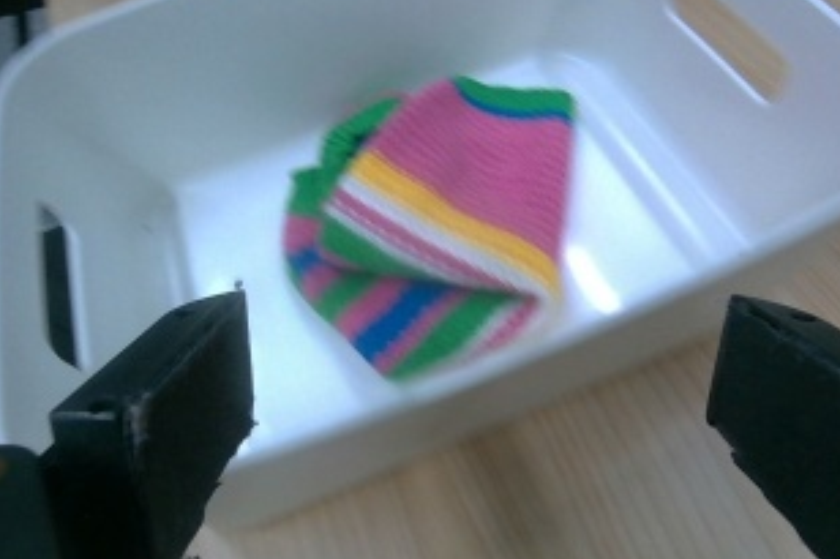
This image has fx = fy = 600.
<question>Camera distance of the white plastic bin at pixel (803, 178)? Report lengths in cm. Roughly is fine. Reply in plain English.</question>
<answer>The estimated depth of the white plastic bin at pixel (803, 178) from the camera is 23 cm.</answer>
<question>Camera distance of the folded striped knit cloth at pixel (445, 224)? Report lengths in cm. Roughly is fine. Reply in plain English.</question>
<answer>The estimated depth of the folded striped knit cloth at pixel (445, 224) from the camera is 24 cm.</answer>
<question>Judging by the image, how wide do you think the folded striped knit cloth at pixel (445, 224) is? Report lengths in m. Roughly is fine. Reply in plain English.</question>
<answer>To fit around the folded striped knit cloth at pixel (445, 224), the fingers should spread 0.13 m.</answer>
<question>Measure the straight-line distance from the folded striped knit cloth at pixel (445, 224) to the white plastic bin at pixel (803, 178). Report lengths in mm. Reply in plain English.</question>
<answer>The white plastic bin at pixel (803, 178) lies at a distance from the folded striped knit cloth at pixel (445, 224) of about 143 mm.</answer>
